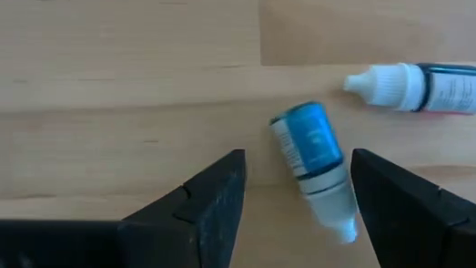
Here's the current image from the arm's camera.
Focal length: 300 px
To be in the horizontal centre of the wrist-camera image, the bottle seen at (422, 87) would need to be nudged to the left.
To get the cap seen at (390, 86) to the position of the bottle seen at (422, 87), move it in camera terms 1cm right, 0cm down and 0cm back.
